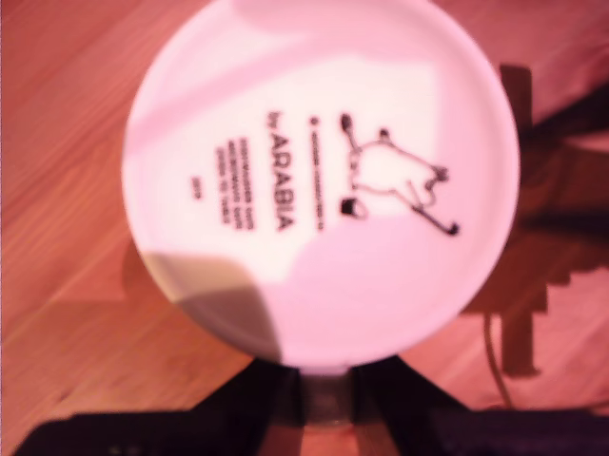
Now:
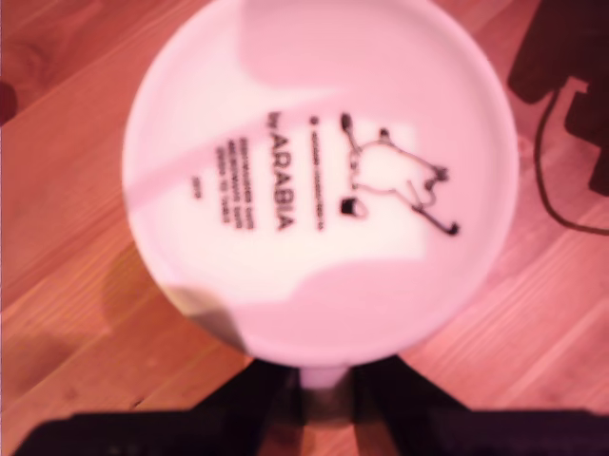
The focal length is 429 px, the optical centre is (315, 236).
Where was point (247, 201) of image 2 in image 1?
moved
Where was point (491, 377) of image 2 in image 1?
[434, 352]
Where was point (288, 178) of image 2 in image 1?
moved
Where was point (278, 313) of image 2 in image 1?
moved
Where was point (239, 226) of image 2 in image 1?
moved
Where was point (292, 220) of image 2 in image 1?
moved
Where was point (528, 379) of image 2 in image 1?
[473, 352]
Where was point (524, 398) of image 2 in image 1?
[469, 371]
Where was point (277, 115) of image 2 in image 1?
moved
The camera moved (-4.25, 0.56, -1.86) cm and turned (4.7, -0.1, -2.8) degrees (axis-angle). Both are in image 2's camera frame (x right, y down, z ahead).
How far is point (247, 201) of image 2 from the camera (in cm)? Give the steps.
Match in image 1: it moved, so can't triangulate
Estimated depth ≈ 8.3 cm
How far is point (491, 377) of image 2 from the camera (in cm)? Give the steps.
Match in image 1: (434, 352)
Lens distortion: small
Corrected for the turn = (434, 352) rotated by (-4.7, 0.1, 2.8) degrees = (431, 397)
Shift in x = 431 − 491 = -60 px
Pixels from centre = 431 − 315 = 116 px
Depth = (focal length × move right − pixels from centre × move ahead) ÷ shift = (429 × (-4.25) − 116 × (-1.86)) ÷ (-60) = (-1823.25 − (-215.76)) ÷ (-60) = -1607.49 ÷ (-60) = 26.8 cm
